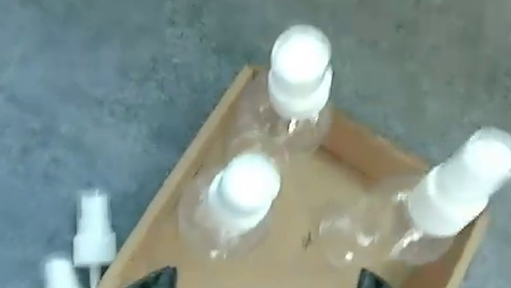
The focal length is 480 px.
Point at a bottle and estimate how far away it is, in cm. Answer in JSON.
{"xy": [408, 219], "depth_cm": 19.8}
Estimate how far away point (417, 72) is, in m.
0.318
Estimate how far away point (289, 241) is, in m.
0.285
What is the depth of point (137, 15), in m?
0.306
